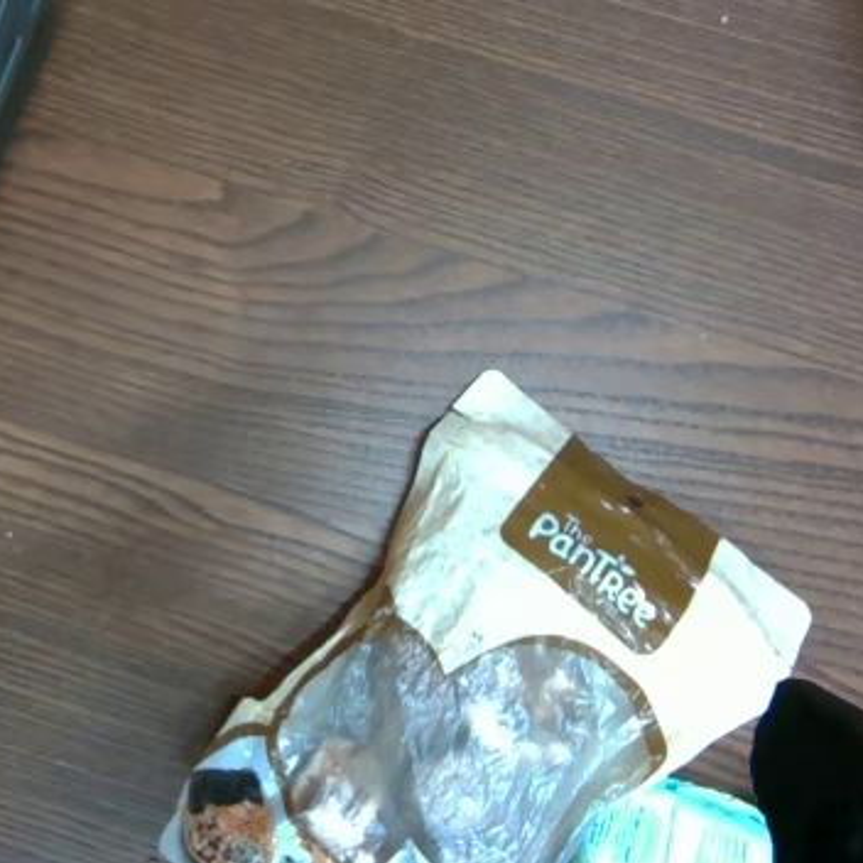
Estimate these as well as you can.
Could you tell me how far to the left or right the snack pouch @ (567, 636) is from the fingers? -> 8.6 cm right to line up with the snack pouch @ (567, 636).
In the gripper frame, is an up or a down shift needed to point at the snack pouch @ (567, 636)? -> In gripper coordinates, pointing straight at the snack pouch @ (567, 636) requires the gripper to move down.
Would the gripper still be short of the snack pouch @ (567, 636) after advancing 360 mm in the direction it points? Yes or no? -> No.
